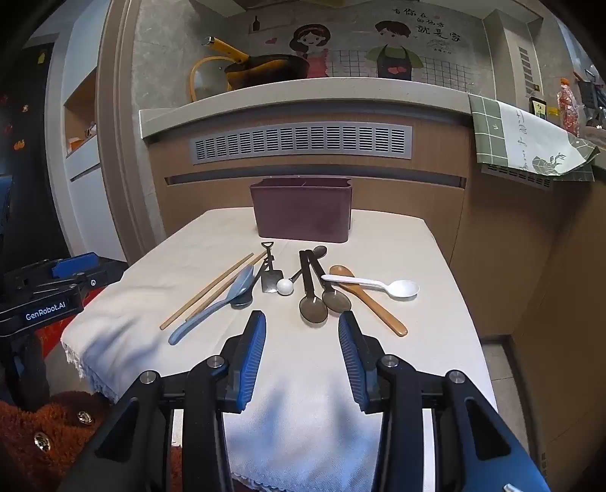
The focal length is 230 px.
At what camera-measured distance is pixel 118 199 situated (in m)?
0.583

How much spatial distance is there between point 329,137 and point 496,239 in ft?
1.743

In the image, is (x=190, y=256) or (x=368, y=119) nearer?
(x=190, y=256)

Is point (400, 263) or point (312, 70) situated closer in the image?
point (400, 263)

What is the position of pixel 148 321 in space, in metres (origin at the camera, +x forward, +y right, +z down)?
(0.258, -0.207, 0.089)

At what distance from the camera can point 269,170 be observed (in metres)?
0.574

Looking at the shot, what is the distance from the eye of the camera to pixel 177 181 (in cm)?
66.0

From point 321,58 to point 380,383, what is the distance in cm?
121.3

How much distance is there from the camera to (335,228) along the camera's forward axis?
412 millimetres

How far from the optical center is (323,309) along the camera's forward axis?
26.5 centimetres

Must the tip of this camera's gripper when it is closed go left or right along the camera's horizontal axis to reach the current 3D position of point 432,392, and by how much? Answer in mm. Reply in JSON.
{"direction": "right", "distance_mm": 45}

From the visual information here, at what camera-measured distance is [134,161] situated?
559 millimetres

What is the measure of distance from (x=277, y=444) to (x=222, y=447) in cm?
13.4

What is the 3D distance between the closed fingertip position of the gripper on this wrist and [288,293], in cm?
17.6

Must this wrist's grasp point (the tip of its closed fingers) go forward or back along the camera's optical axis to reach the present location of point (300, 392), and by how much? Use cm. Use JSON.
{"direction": "forward", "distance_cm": 5.3}

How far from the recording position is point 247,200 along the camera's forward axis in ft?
2.053

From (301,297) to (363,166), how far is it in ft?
1.218

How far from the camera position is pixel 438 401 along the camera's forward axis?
0.061 metres

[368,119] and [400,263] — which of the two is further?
[368,119]

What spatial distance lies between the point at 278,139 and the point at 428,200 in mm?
398

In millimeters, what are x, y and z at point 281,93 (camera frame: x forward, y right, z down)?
(439, -45, -376)

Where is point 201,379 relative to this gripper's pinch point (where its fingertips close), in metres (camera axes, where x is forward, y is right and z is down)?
(-0.063, -0.035, 0.005)

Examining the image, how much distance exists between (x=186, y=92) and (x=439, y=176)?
969 mm

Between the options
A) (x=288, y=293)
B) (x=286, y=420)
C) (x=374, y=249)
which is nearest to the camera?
(x=286, y=420)

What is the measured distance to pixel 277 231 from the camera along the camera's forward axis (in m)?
0.447

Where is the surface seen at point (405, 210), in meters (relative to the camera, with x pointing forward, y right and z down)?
(0.529, 0.256, -0.115)

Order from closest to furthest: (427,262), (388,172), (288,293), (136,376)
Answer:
(136,376) → (288,293) → (427,262) → (388,172)
